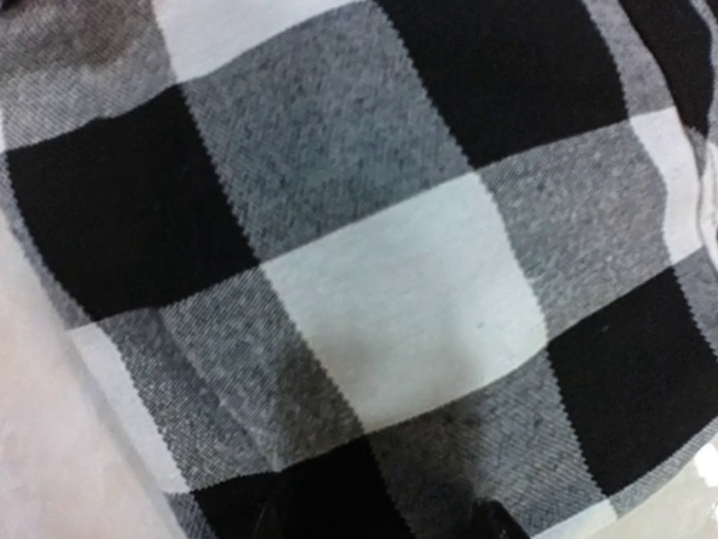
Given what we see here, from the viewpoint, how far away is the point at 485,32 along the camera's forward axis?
98 millimetres

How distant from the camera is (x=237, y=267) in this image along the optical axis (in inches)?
3.79

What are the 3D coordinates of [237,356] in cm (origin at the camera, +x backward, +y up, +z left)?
(-9.5, -1.7, 2.5)

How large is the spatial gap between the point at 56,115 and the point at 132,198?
0.104 feet

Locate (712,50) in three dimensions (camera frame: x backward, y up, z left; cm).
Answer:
(-10.5, 6.3, -10.1)

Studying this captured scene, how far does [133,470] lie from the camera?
0.099 meters

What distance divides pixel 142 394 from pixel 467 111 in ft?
0.301

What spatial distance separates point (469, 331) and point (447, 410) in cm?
1.7

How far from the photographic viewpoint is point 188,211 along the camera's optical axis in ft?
0.316

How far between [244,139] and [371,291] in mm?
41

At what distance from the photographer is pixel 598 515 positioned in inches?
3.70

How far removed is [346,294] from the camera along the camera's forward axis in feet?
0.314

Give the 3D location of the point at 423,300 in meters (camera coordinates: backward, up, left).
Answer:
(-0.096, -0.006, -0.013)

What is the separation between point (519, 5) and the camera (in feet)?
0.325

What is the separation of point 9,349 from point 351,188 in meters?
0.096

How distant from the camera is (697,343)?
0.098 meters

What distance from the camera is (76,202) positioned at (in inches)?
3.78

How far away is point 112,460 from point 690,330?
5.55 inches
